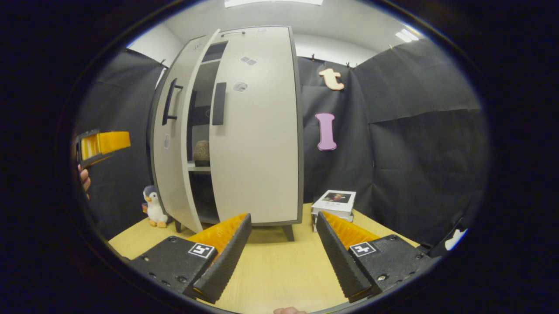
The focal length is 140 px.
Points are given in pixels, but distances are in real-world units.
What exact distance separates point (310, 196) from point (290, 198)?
2.091ft

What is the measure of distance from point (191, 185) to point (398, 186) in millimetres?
1374

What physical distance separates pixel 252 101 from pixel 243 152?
165 mm

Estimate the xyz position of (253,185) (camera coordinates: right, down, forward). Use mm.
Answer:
(-76, 80, 383)

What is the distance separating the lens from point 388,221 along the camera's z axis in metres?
0.814

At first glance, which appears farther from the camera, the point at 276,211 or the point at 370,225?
the point at 370,225

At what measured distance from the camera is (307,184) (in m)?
0.964

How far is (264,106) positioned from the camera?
36.6cm

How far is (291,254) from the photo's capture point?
352 millimetres

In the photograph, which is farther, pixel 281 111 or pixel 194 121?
pixel 194 121

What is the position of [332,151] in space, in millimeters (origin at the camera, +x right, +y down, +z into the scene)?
(378, -69, 955)

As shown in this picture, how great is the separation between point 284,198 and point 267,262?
24.2 centimetres

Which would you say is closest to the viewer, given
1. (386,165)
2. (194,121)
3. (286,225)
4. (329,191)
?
(286,225)

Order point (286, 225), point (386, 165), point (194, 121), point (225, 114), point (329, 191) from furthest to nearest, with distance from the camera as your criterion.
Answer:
point (386, 165), point (329, 191), point (194, 121), point (286, 225), point (225, 114)

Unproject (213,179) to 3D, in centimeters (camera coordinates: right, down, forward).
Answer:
(-19.3, 6.2, 36.7)

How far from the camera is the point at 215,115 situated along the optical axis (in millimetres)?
323

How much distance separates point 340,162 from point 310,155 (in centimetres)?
24.8

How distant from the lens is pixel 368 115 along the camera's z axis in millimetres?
925

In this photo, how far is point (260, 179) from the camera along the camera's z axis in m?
0.384

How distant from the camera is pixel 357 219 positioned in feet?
1.820

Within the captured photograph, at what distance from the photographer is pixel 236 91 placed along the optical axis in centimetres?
34.9

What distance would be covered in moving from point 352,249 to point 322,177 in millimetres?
949

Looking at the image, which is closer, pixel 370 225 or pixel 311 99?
pixel 370 225
